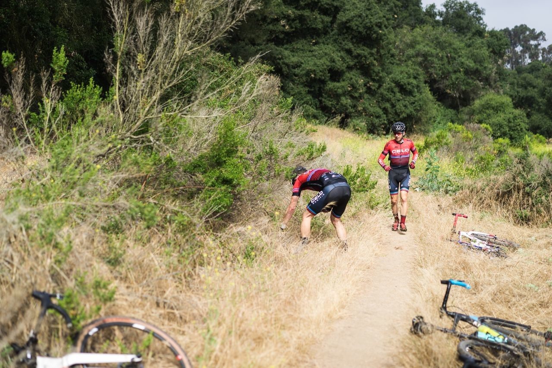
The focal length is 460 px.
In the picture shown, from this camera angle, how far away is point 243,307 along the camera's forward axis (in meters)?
4.42

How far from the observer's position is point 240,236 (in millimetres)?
6414

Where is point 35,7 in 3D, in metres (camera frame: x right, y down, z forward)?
(-5.40, -3.96, 10.38)

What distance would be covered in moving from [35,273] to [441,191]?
9.65 meters

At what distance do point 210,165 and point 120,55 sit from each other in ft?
7.54

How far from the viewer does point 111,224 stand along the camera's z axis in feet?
16.6

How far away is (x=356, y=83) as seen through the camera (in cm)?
2541

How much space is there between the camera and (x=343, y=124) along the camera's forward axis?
26.6 m

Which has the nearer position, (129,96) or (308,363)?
(308,363)

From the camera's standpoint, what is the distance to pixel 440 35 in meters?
39.2

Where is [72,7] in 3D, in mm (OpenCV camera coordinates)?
(-4901, -4262, 11148)

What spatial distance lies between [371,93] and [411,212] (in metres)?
18.4

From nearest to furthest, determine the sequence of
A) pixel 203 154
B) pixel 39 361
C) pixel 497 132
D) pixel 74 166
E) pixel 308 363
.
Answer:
pixel 39 361 → pixel 308 363 → pixel 74 166 → pixel 203 154 → pixel 497 132

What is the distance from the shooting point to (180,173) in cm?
666

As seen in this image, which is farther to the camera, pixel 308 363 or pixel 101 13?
pixel 101 13

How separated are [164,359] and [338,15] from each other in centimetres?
2442

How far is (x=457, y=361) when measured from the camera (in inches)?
163

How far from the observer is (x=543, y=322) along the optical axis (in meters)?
5.31

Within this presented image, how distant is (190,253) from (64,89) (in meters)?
8.33

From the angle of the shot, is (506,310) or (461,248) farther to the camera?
(461,248)

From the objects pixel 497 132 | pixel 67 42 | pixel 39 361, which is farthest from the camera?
pixel 497 132

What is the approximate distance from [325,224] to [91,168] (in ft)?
14.0

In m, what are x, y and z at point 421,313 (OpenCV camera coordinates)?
(1.61, 1.43, 5.13)
